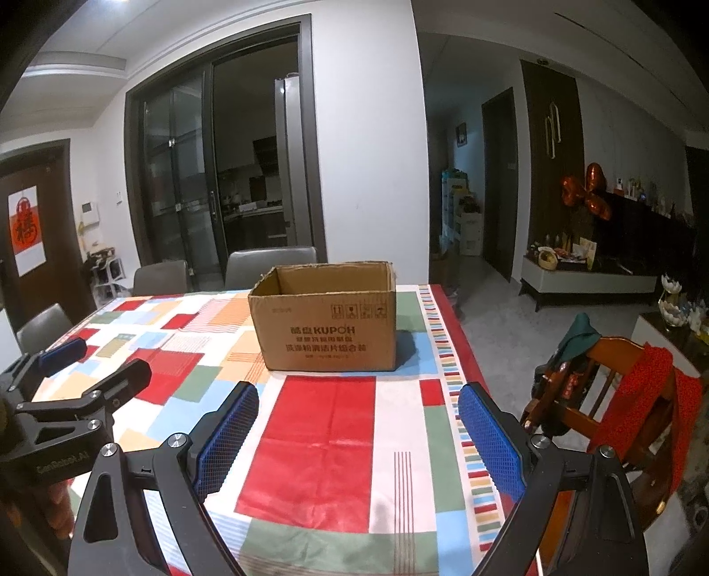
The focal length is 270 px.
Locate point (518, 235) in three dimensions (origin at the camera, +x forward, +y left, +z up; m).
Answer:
(2.316, -1.578, 0.692)

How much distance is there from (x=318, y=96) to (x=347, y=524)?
1659 millimetres

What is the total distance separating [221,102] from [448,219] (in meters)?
3.725

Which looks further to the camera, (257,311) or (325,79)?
(325,79)

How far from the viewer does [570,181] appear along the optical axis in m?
1.690

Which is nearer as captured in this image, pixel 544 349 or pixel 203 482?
pixel 203 482

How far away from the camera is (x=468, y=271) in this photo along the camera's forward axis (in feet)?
9.555

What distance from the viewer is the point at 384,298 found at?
15.37 inches

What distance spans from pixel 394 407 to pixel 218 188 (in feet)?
5.801

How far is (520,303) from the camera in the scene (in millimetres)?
2162

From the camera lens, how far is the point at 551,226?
1.988 metres

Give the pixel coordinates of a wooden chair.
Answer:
(616, 356)

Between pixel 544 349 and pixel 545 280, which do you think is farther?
pixel 545 280

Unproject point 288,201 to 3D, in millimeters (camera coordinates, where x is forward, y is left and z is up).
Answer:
(1681, 469, 690)

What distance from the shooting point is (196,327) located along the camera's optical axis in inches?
25.09

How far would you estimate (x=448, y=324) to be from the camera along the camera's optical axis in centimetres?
57.5

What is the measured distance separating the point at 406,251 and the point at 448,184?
281.8cm

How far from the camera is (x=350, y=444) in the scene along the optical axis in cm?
32.6
